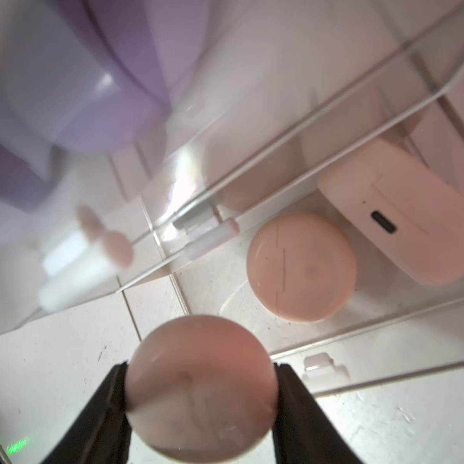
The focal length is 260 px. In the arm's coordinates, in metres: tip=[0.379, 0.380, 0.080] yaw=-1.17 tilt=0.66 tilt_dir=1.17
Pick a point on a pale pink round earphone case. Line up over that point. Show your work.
Pale pink round earphone case: pixel (201, 394)
Going straight down, the gripper lands at: (210, 380)
Error right in the picture ≈ 0.006 m (measured parallel to the ground, though from here the point appears left of the landing spot)
Error up in the picture ≈ 0.007 m (measured parallel to the ground, though from here the point appears below the landing spot)
Picture right, in the arm's axes = (cos(yaw), sin(yaw)) = (cos(-1.17), sin(-1.17)) = (0.390, -0.921)
Picture up, in the arm's axes = (-sin(yaw), cos(yaw)) = (0.921, 0.390)
Move = error right × picture right + error up × picture up = 0.006 × (0.390, -0.921) + 0.007 × (0.921, 0.390) = (0.009, -0.003) m
Target = tip + move = (0.379, 0.380) + (0.009, -0.003) = (0.388, 0.377) m
Distance to move = √(0.009² + (-0.003)²) = 0.009 m
Lined up before moving (within 0.02 m)? 0.009 < 0.02, so yes
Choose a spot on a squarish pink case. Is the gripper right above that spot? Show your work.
Squarish pink case: pixel (409, 217)
Going straight down, the gripper lands at: (210, 380)
Error right in the picture ≈ 0.061 m
Error up in the picture ≈ 0.055 m
Picture right, in the arm's axes = (cos(yaw), sin(yaw)) = (cos(-1.17), sin(-1.17)) = (0.390, -0.921)
Picture up, in the arm's axes = (-sin(yaw), cos(yaw)) = (0.921, 0.390)
Move = error right × picture right + error up × picture up = 0.061 × (0.390, -0.921) + 0.055 × (0.921, 0.390) = (0.074, -0.035) m
Target = tip + move = (0.379, 0.380) + (0.074, -0.035) = (0.453, 0.345) m
Distance to move = √(0.074² + (-0.035)²) = 0.082 m
Lined up (within 0.02 m)? 0.082 ≥ 0.02, so no
